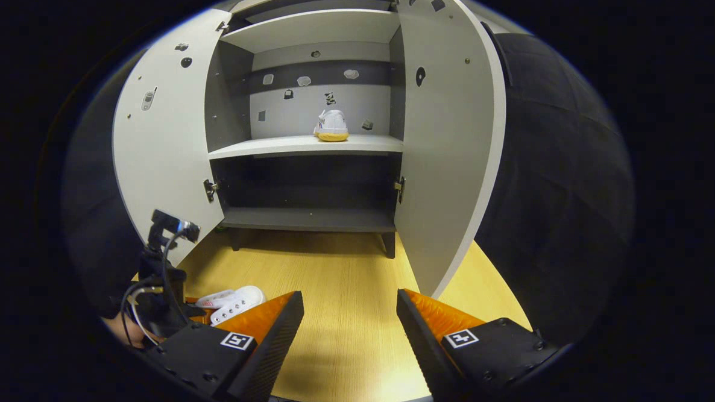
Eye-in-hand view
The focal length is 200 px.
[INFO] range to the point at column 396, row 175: 43.1 centimeters.
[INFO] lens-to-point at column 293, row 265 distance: 46.0 centimeters.
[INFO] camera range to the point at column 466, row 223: 16.6 centimeters.
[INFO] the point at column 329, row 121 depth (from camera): 36.0 centimeters.
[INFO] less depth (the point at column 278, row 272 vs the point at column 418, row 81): The point at column 418, row 81.
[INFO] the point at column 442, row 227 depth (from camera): 21.8 centimeters.
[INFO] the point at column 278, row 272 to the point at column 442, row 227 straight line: 40.8 centimeters.
